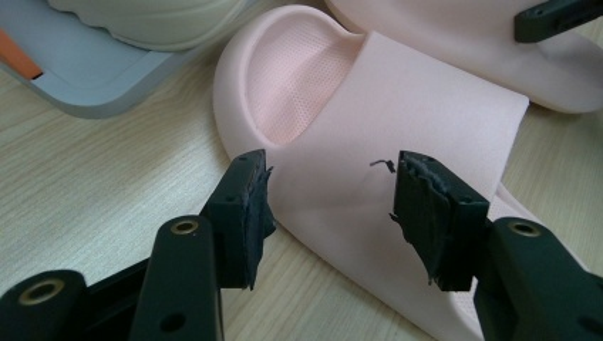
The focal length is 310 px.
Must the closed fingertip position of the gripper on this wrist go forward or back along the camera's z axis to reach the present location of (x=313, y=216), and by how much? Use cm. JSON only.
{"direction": "forward", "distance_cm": 2.4}

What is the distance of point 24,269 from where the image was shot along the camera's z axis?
12.2 centimetres

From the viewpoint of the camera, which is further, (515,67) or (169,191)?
(515,67)

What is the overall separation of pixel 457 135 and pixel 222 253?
9.5 cm

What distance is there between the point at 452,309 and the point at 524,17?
17.7cm

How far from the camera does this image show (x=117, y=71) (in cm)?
15.2

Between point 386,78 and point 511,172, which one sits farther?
point 511,172

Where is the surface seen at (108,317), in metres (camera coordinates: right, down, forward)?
(-0.038, 0.029, 0.061)

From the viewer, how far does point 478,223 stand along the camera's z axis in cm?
7.1

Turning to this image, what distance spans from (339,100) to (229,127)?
51 mm

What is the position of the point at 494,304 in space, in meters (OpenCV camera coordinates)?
(0.042, 0.029, 0.066)

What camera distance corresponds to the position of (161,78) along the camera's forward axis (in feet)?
0.542

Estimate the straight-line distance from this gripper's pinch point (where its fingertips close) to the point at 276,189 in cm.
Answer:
3.3

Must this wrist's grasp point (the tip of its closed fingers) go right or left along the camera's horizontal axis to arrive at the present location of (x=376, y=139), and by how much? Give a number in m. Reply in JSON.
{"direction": "right", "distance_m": 0.020}

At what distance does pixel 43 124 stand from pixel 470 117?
187 mm

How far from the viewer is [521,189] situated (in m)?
0.221

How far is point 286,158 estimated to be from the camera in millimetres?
133

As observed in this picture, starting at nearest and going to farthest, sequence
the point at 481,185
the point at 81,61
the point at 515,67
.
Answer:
the point at 481,185, the point at 81,61, the point at 515,67

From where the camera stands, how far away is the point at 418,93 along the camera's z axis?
127 millimetres

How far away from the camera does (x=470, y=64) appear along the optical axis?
21.0 centimetres

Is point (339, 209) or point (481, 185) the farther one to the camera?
point (339, 209)

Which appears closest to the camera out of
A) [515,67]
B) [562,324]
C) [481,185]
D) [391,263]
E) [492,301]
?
[562,324]

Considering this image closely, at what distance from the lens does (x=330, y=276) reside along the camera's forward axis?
0.519 feet

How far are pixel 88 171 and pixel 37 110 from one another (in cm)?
3.9

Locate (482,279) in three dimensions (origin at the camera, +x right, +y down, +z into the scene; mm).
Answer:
(42, 25, 71)

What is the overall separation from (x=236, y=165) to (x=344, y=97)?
61 mm

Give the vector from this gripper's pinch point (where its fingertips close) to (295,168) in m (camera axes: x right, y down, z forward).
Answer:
(-0.012, -0.008, 0.019)
